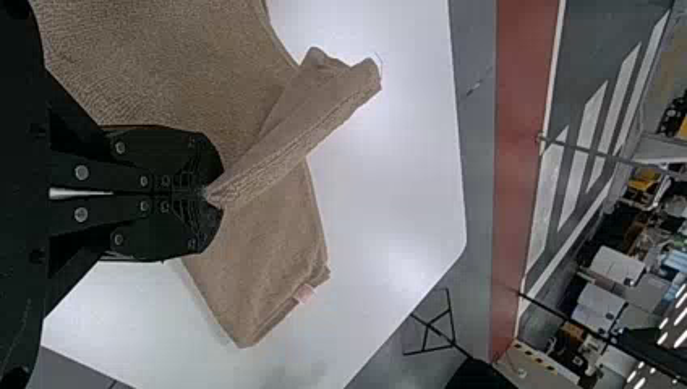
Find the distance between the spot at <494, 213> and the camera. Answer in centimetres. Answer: 321.2cm
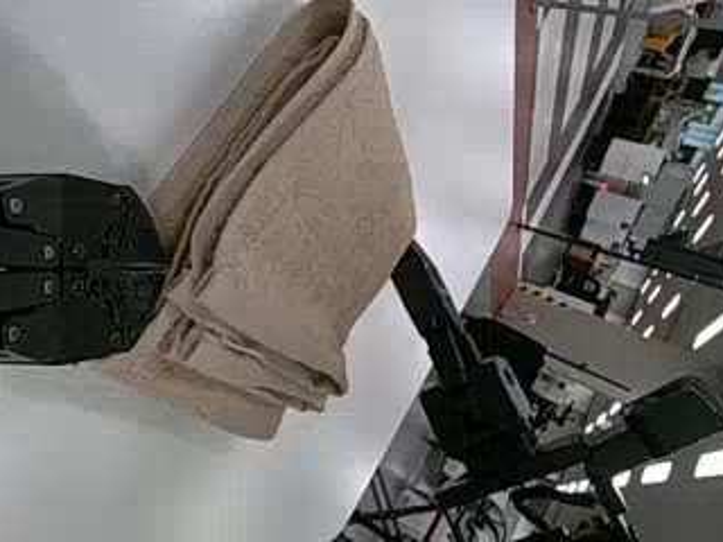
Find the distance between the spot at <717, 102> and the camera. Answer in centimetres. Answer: 918.2cm
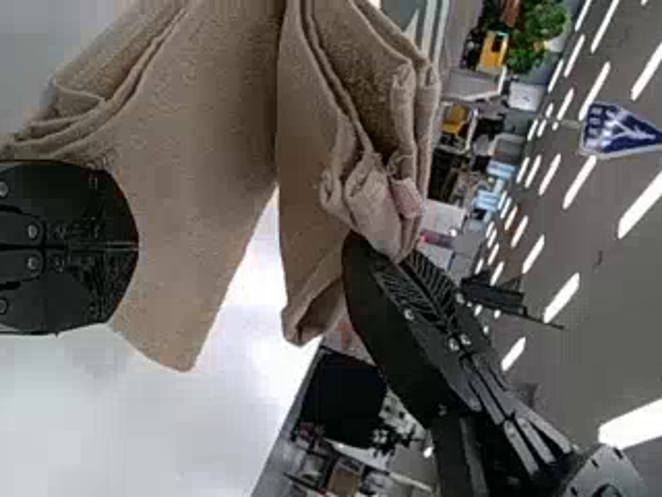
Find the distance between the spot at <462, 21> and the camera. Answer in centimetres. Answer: 718.5cm
